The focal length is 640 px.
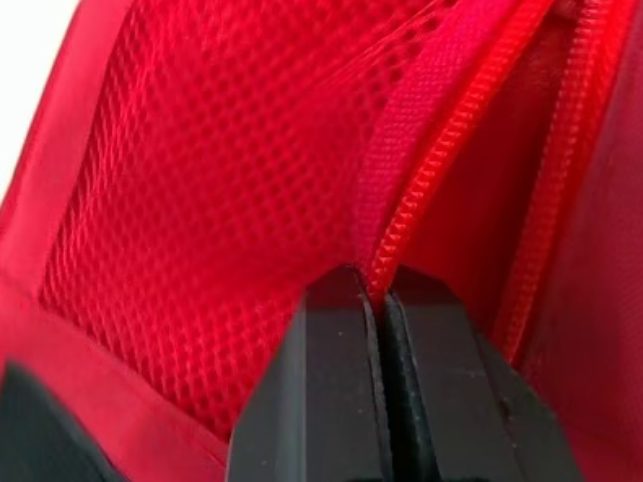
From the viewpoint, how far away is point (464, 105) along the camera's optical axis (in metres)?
0.088

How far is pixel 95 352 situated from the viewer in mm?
131

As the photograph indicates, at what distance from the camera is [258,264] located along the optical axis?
0.380 ft

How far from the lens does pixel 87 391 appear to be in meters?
0.130

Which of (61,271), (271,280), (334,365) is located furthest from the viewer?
(61,271)

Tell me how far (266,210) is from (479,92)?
0.045m

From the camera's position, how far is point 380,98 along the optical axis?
106 mm

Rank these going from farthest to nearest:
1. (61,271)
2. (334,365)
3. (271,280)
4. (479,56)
(61,271)
(271,280)
(479,56)
(334,365)

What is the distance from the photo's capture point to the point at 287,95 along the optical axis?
0.392 ft

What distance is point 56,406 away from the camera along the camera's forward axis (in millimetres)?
135

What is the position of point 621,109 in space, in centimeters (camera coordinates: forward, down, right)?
(9.4, -1.9, 4.4)

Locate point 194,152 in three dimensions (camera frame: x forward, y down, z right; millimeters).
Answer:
(127, -18, -25)

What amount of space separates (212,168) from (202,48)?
2.7 cm

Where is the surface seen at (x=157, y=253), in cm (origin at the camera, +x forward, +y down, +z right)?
(12.7, 0.2, -3.3)

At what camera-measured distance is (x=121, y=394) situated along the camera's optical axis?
0.125 meters

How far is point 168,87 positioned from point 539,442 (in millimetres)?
102

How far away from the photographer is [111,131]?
141 mm

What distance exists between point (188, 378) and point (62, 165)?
6.6 centimetres

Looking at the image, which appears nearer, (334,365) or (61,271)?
(334,365)

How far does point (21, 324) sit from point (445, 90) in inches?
4.44

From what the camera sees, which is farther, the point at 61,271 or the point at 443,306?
the point at 61,271

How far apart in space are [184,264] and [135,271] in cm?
1.2

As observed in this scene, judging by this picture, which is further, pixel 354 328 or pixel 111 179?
pixel 111 179
